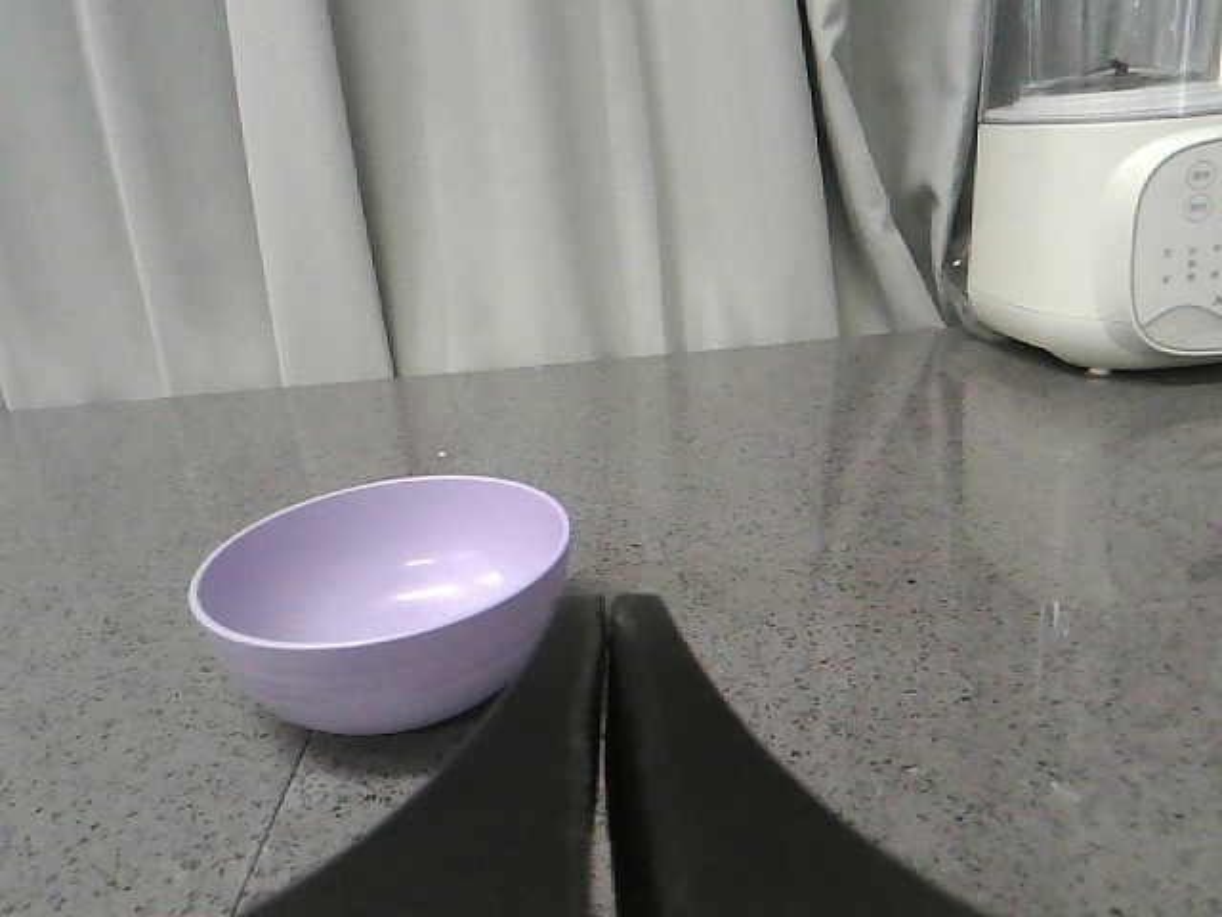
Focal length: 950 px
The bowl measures 4 inches across.
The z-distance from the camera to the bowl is 15 inches.
